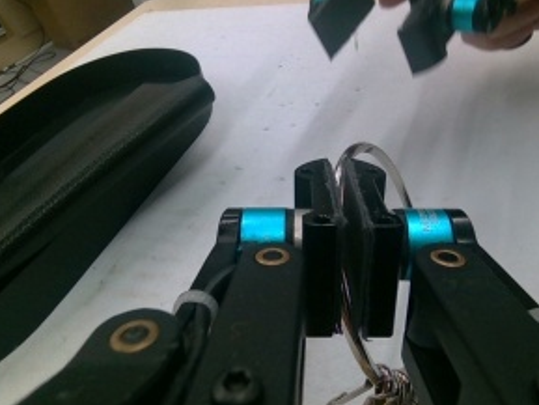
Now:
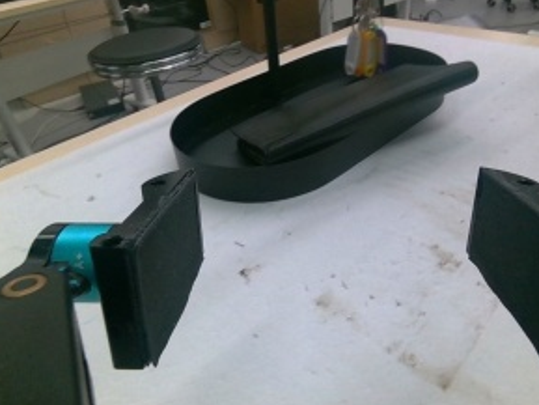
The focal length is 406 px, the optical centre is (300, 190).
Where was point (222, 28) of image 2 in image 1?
[23, 32]
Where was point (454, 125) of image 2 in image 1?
[222, 152]
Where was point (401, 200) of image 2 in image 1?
hidden
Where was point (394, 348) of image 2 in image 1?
out of view
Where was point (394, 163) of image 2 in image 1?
[141, 246]
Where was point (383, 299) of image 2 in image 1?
out of view
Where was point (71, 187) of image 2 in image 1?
out of view
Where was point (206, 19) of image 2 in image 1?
out of view
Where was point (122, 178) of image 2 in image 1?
out of view
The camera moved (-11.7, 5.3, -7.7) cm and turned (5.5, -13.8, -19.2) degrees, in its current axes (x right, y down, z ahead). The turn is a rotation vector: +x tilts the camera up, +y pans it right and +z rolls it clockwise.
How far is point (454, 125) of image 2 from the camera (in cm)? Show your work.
In image 1: (222, 152)
Lens distortion: small
Corrected for the turn = (222, 152) rotated by (-5.5, 13.8, 19.2) degrees = (329, 184)
Disparity in x = 329 - 454 = -125 px
Pixels from centre = 329 - 300 = 29 px
Depth = (focal length * move right - pixels from centre * move ahead) / disparity = (406 * (-11.7) - 29 * (-7.7)) / (-125) = (-4750.2 - (-223.3)) / (-125) = -4526.9 / (-125) = 36.2 cm
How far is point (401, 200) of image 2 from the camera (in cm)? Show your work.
In image 1: hidden, so can't triangulate
Depth ~ 28.0 cm
